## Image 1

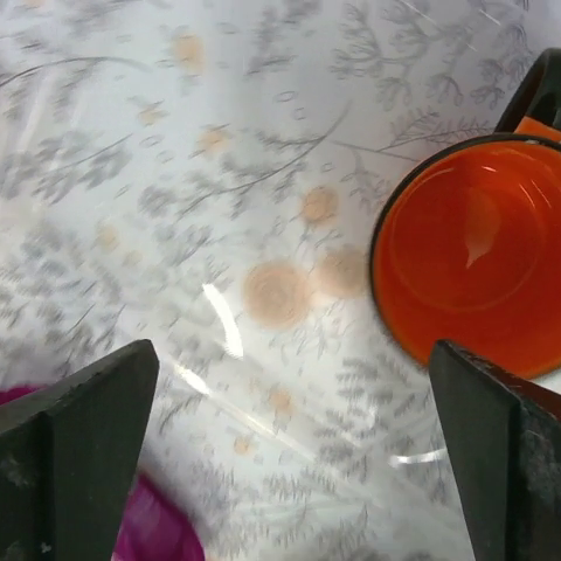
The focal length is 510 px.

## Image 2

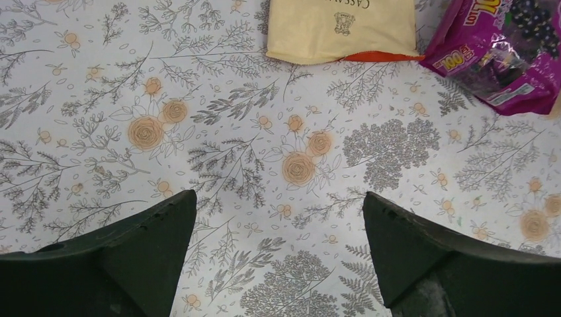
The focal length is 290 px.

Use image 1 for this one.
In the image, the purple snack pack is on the left.
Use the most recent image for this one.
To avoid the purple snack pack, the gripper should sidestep left.
